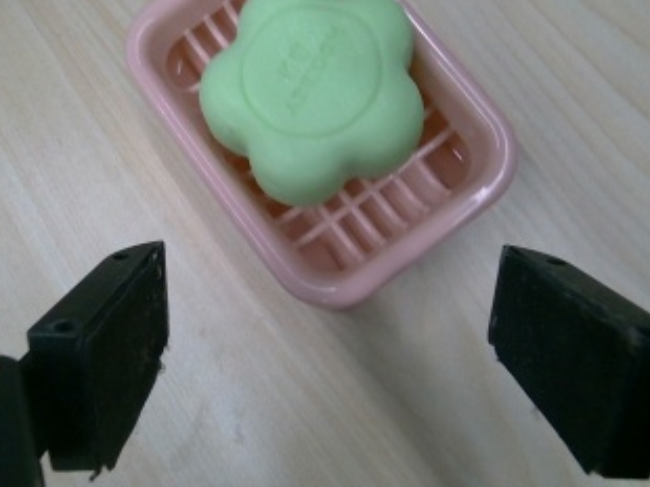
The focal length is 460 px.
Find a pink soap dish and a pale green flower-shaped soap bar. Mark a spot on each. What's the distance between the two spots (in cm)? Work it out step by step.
Pink soap dish: at (336, 246), depth ≈ 15.0 cm
Pale green flower-shaped soap bar: at (311, 97), depth ≈ 12.3 cm
Offset in the image plane ≈ 4.2 cm
Depth offset = 15.0 - 12.3 = 2.7 cm
Distance = sqrt(offset in the image plane^2 + depth offset^2) = sqrt(4.2^2 + 2.7^2) = 5.0 cm
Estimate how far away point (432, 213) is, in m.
0.14
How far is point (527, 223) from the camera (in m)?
0.16
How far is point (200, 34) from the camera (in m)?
0.16
